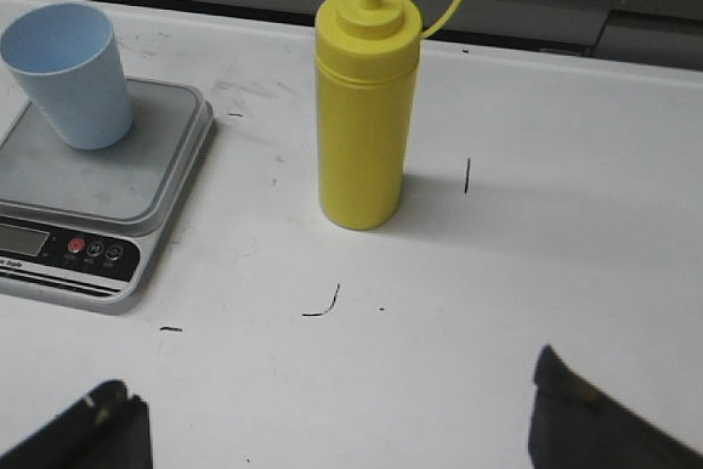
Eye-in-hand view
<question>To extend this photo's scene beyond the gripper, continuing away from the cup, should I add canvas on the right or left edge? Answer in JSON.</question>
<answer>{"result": "right"}</answer>
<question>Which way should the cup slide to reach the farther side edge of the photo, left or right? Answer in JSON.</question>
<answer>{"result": "right"}</answer>
